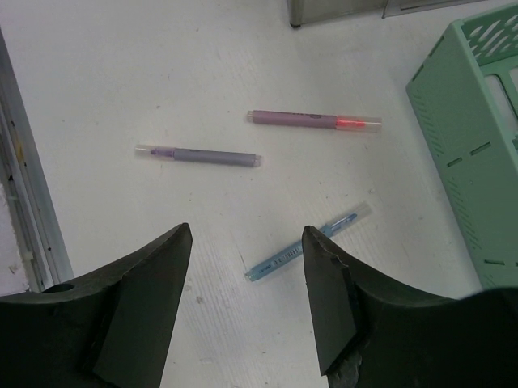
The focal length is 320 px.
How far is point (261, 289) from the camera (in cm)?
27.6
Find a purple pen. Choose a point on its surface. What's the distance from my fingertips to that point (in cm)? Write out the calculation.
Where the fingertips would meet: at (245, 234), depth ~ 14.9 cm
Purple pen: at (198, 154), depth ~ 29.5 cm
Forward = object depth - fingertip depth = 29.5 - 14.9 = 14.6 cm
Right of the fingertips ~ -5.0 cm
Down from the fingertips ~ -5.7 cm
Distance = sqrt(forward**2 + right**2 + down**2) = sqrt(14.6**2 + (-5.0)**2 + (-5.7)**2) = 16.5 cm
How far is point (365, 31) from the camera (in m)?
0.300
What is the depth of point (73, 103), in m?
0.325
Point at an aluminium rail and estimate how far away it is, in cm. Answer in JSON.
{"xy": [24, 202], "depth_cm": 32.3}
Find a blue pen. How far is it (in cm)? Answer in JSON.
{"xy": [284, 256], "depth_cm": 27.0}
